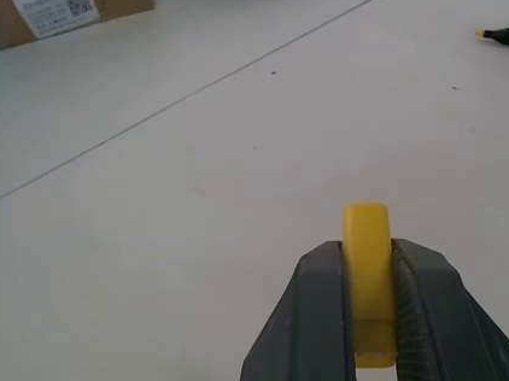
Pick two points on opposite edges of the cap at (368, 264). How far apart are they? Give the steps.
Actual size ≈ 3.1 cm
Edge pixels: (364, 203), (376, 367)
Size in pixels = sqrt((376 - 364)^2 + (367 - 203)^2) = 164 px
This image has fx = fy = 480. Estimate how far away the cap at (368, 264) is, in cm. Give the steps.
Distance from the camera = focal length * actual size / size in pixels = 480 * 3.1 / 164 = 9.1 cm
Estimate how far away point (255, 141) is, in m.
0.256
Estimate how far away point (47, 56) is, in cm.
35.0
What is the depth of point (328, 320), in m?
0.069
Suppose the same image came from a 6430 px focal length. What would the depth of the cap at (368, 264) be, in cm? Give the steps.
Distance from the camera = focal length * actual size / size in pixels = 6430 * 3.1 / 164 = 121.5 cm
